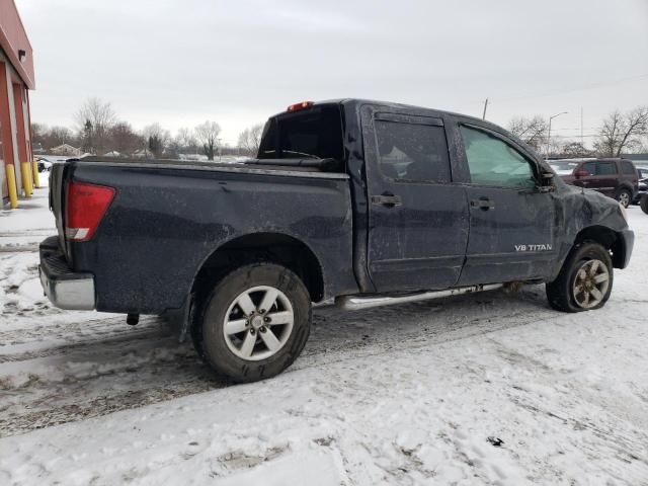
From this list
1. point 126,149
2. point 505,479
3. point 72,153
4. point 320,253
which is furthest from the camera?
point 72,153

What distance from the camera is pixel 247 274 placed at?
308cm

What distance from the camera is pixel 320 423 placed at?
266 centimetres

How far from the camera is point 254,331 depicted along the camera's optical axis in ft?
10.3

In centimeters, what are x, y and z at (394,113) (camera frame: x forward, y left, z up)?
(378, -54, 100)

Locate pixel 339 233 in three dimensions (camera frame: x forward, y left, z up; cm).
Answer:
(341, -11, 7)

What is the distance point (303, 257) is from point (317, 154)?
2.85 ft

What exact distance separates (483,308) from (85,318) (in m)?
3.98

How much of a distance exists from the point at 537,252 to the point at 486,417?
88.4 inches

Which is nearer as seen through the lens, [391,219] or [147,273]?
[147,273]

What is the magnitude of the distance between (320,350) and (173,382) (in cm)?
115

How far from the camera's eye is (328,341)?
4.08m

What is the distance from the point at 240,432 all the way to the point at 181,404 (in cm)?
54

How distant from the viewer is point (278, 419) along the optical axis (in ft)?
8.86

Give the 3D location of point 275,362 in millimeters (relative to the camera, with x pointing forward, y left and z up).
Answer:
(3248, 319, -796)

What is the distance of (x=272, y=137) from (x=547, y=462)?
3405mm

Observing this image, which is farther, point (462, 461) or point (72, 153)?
point (72, 153)

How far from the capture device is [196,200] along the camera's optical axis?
288 centimetres

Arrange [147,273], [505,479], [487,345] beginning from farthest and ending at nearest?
[487,345], [147,273], [505,479]

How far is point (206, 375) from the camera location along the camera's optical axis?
3365 millimetres

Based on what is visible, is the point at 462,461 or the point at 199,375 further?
the point at 199,375

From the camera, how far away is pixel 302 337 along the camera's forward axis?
3320 millimetres

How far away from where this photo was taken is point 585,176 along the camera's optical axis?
54.7 feet
